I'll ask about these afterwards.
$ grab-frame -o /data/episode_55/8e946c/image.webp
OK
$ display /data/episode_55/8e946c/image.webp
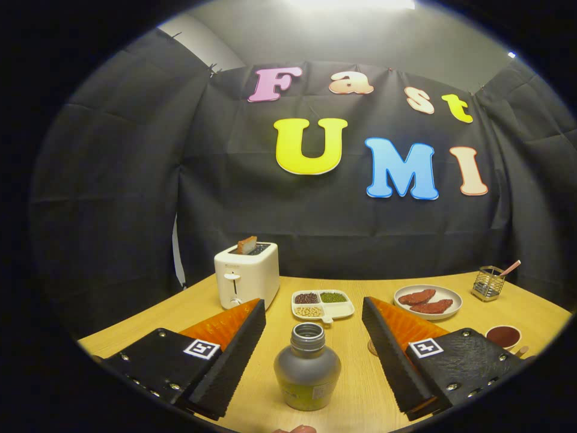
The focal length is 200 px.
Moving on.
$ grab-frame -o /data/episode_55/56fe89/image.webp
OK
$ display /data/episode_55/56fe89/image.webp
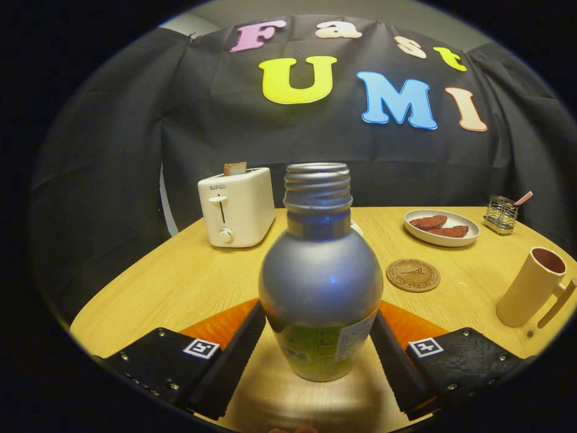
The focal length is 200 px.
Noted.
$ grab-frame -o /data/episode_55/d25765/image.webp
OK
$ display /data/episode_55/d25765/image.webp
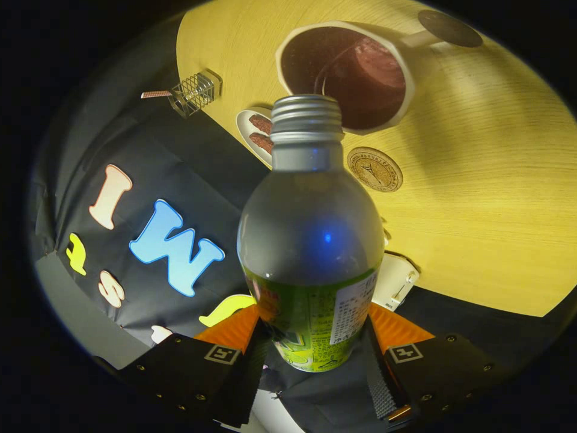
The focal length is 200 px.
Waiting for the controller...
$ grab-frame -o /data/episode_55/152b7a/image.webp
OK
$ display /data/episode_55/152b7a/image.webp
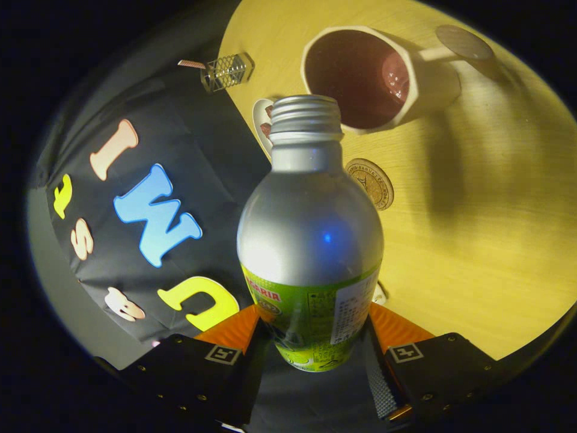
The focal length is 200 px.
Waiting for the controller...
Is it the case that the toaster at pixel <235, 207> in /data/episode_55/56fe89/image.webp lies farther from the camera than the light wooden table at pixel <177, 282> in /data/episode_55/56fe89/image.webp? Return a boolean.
True
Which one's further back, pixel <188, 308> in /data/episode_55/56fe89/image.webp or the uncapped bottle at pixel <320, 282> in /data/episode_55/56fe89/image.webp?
Pixel <188, 308> in /data/episode_55/56fe89/image.webp, by depth.
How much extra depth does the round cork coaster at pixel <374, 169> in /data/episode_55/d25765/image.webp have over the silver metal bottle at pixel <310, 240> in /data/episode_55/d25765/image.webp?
The round cork coaster at pixel <374, 169> in /data/episode_55/d25765/image.webp is 224 millimeters farther back.
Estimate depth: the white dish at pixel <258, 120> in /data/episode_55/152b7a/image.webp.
457 millimeters, roughly.
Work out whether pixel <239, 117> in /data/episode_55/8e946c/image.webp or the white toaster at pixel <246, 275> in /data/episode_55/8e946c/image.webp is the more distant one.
It's pixel <239, 117> in /data/episode_55/8e946c/image.webp.
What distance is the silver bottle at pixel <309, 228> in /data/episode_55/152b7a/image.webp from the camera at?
67 millimeters or so.
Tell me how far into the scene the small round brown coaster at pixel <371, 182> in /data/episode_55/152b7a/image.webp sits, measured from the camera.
Somewhere near 290 millimeters.
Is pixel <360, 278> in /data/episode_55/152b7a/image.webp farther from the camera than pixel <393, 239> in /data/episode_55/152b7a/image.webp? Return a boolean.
False
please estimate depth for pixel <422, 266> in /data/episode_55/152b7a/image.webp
Roughly 300 millimeters.
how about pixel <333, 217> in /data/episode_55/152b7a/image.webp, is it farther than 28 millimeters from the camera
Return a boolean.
True
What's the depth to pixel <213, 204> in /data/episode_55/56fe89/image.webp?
About 349 millimeters.
